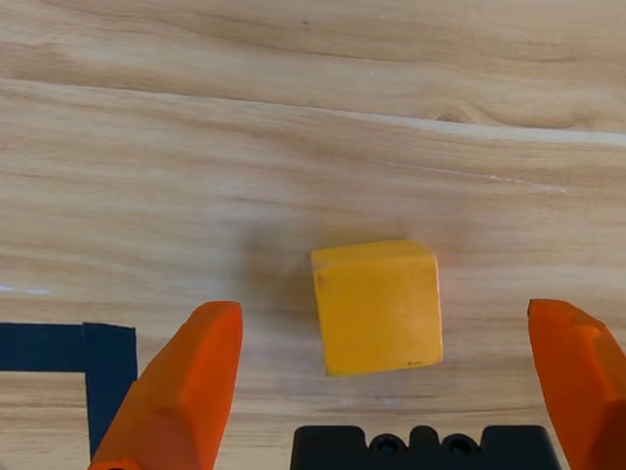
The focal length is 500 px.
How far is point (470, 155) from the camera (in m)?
0.193
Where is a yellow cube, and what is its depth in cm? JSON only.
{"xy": [376, 288], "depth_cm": 16.1}
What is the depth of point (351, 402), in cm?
21.4
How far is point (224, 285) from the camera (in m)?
0.194
